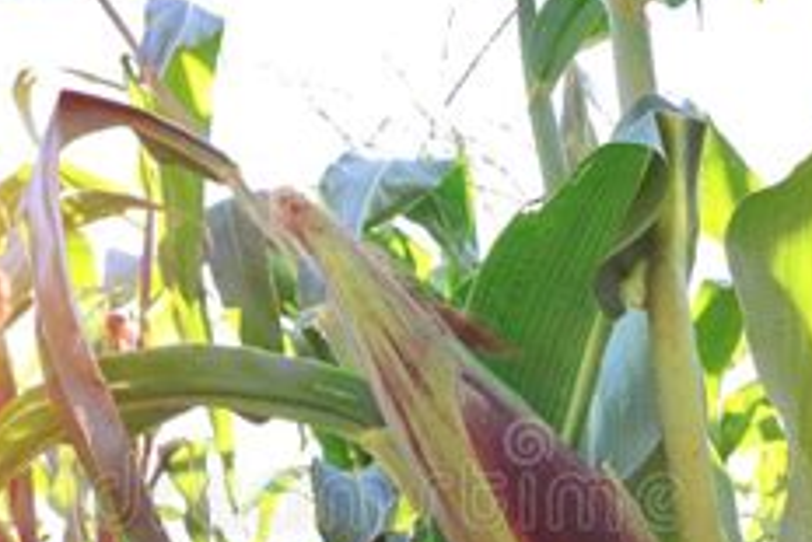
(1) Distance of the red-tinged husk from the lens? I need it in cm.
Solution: 102.9
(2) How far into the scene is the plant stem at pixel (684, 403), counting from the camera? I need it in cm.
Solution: 108.0
